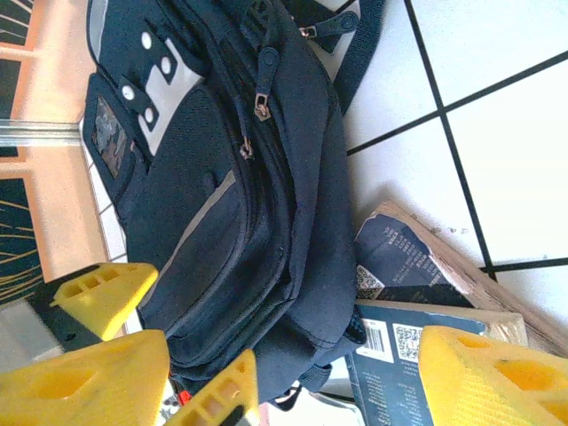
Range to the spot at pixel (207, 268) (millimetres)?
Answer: I'd say 274 millimetres.
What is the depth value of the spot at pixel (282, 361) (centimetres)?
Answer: It's about 24.9 centimetres away.
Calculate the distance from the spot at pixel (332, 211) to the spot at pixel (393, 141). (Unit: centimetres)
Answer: Roughly 6.5 centimetres in a straight line.
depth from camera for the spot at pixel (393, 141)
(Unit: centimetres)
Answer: It's 24.1 centimetres away.
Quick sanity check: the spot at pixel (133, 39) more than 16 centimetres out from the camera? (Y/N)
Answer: Y
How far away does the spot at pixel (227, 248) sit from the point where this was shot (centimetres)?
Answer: Maybe 25.1 centimetres.
